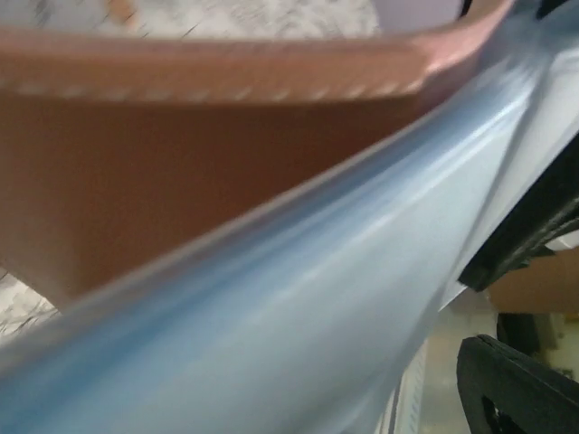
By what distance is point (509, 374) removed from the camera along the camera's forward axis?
0.252 feet

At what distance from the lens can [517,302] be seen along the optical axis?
0.954 meters

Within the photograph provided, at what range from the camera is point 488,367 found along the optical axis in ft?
0.276

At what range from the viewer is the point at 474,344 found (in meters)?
0.090

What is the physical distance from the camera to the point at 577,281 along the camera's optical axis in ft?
2.822

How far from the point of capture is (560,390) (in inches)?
2.62

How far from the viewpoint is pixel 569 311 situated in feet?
3.043

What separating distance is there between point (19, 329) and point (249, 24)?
25.6 cm

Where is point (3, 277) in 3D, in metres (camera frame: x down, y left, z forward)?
(0.022, 0.103, 0.134)

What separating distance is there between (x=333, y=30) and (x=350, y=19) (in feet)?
0.236

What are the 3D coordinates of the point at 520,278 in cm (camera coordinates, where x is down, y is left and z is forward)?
(13.7, -51.8, 90.1)

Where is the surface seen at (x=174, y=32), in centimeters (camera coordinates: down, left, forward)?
(-11.0, 6.9, 22.8)

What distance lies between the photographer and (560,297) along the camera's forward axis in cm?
90.7

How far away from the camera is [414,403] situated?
440 millimetres

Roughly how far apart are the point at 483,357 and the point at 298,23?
1.154ft
